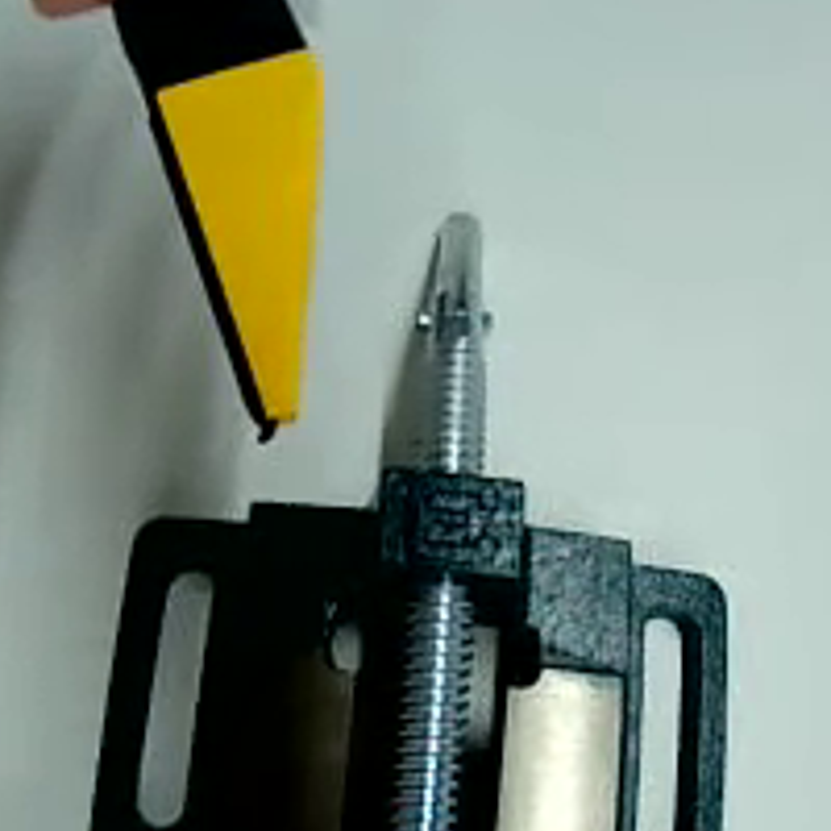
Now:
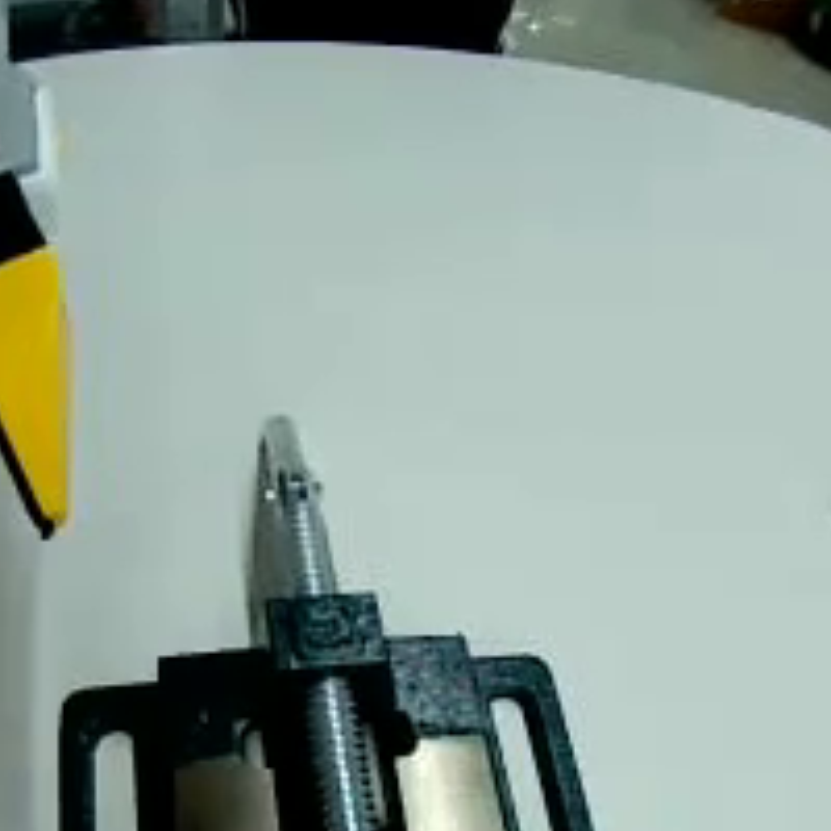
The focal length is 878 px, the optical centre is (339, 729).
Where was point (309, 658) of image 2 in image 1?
[423, 556]
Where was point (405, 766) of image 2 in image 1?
[517, 699]
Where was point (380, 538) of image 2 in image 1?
[560, 385]
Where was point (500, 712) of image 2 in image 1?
[654, 637]
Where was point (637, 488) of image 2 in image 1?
out of view
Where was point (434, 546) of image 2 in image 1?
[623, 409]
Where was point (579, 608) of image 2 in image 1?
[770, 544]
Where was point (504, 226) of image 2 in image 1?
[775, 43]
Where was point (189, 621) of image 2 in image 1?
[308, 449]
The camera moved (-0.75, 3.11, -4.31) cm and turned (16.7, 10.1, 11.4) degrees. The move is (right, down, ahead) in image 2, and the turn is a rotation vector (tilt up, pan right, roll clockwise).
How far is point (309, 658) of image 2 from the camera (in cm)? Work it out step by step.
Same point in image 1: (423, 556)
Lens distortion: small
Corrected for the turn = (423, 556) rotated by (-16.7, -10.1, -11.4) degrees = (258, 816)
Shift in y = 816 − 658 = 158 px
Pixels from centre = 816 − 729 = 87 px
Depth = (focal length × move down − pixels from centre × move ahead) ÷ shift = (878 × 3.11 − 87 × (-4.31)) ÷ 158 = (2730.58 − (-374.97)) ÷ 158 = 3105.55 ÷ 158 = 19.7 cm
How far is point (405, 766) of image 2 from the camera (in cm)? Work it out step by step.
Same point in image 1: (517, 699)
Lens distortion: small
Corrected for the turn = (517, 699) rotated by (-16.7, -10.1, -11.4) degrees = (379, 937)
Shift in y = 937 − 766 = 171 px
Pixels from centre = 937 − 729 = 208 px
Depth = (focal length × move down − pixels from centre × move ahead) ÷ shift = (878 × 3.11 − 208 × (-4.31)) ÷ 171 = (2730.58 − (-896.48)) ÷ 171 = 3627.06 ÷ 171 = 21.2 cm
